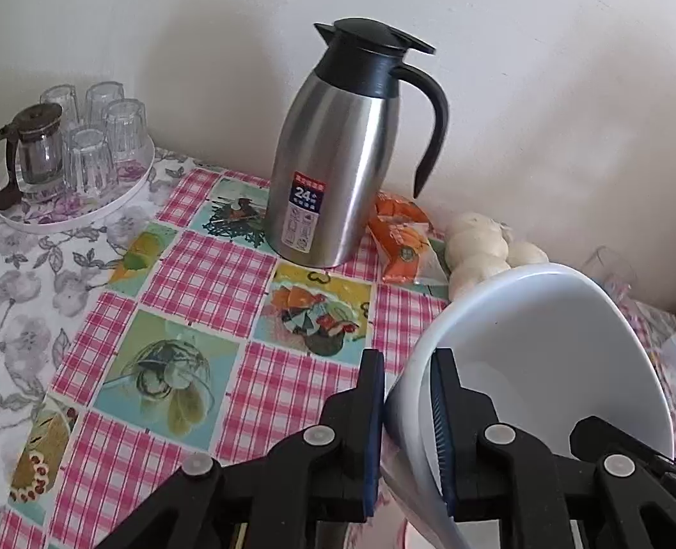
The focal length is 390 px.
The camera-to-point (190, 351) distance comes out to 0.36 m.
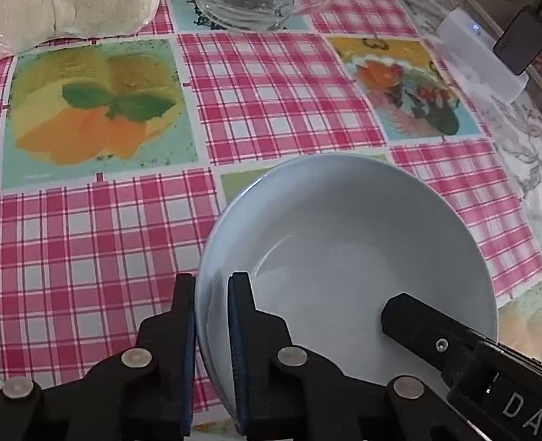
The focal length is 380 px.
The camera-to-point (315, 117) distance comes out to 0.25 m.
